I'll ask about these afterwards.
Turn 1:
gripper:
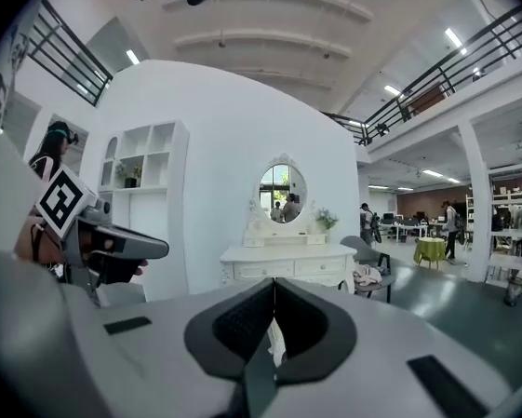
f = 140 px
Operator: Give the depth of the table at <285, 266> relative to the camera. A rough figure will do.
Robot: 1.0 m
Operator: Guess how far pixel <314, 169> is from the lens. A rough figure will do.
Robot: 1.6 m
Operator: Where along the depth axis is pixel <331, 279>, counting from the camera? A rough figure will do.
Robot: 1.0 m
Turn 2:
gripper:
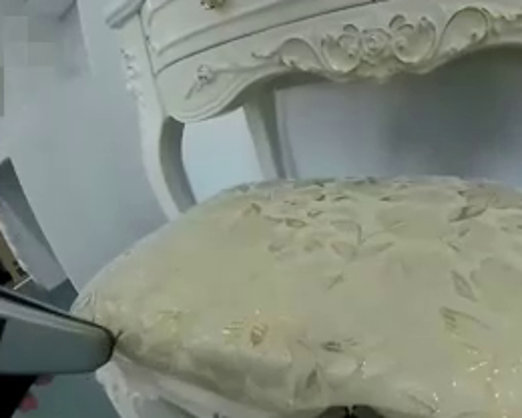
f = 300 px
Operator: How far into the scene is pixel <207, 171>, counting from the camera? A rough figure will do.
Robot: 1.3 m
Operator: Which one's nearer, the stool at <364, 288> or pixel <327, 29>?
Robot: the stool at <364, 288>
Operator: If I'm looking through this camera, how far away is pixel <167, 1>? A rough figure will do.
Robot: 0.4 m
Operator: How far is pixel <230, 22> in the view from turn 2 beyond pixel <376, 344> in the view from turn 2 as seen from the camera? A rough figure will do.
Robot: 0.3 m
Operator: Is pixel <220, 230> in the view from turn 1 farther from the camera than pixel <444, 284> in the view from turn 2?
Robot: yes
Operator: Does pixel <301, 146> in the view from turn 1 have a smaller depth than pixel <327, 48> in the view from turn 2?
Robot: no
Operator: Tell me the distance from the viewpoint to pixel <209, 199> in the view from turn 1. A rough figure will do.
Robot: 1.5 m
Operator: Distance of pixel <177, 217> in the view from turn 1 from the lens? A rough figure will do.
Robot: 1.4 m
